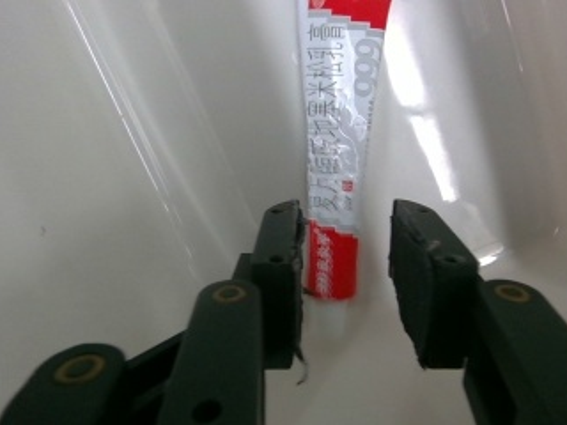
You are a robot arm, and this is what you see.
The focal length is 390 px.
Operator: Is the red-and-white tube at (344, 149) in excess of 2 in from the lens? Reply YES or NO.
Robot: YES
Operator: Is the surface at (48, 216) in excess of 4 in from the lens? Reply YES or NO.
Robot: YES
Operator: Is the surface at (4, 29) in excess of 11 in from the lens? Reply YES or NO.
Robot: NO
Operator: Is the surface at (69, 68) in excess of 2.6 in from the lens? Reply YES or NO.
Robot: YES
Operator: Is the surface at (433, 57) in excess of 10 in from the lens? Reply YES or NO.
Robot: NO
